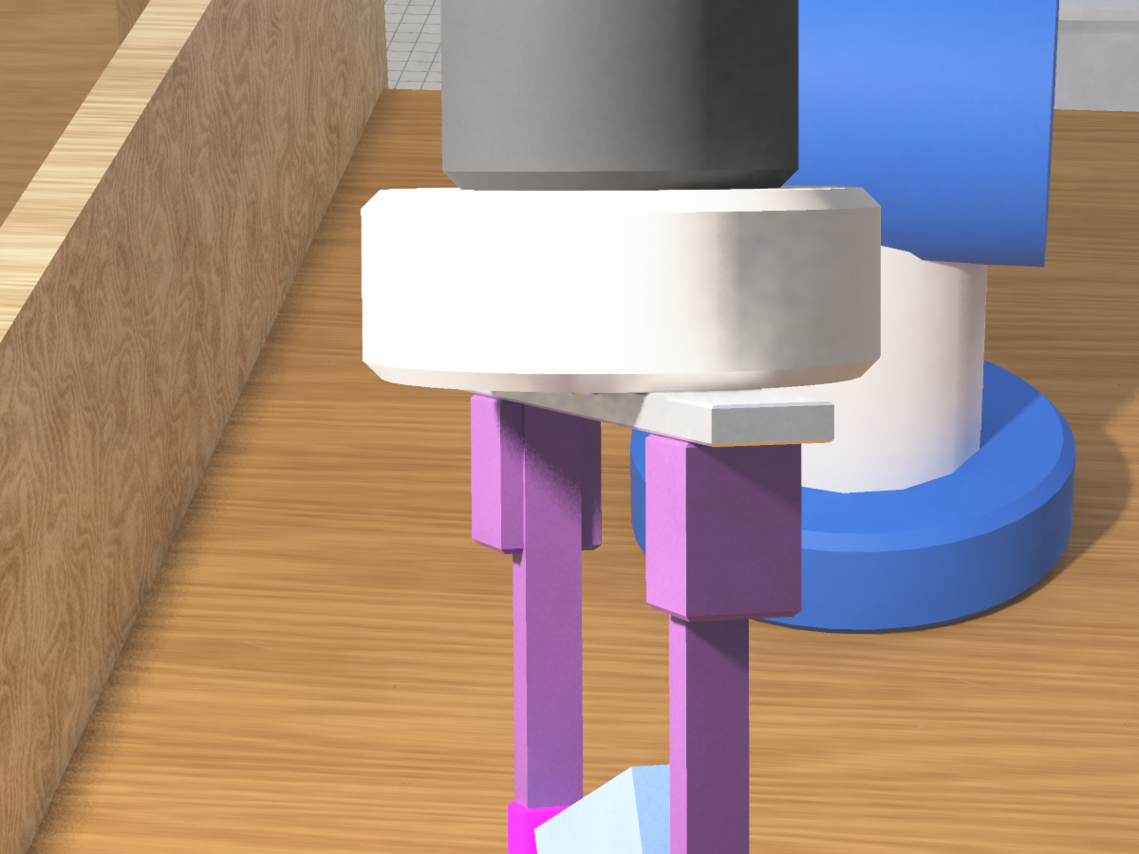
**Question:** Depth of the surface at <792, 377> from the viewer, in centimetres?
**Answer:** 52.2 cm.

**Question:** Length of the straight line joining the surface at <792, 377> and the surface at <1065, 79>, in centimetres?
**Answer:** 263.0 cm.

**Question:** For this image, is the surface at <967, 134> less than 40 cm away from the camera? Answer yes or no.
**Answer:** No.

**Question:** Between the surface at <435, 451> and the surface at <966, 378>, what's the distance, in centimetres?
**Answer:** 19.6 cm.

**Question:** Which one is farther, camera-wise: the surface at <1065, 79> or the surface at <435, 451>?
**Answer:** The surface at <1065, 79>.

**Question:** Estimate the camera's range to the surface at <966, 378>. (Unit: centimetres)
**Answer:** 104.7 cm.

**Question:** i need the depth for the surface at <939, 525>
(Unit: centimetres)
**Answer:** 102.7 cm.

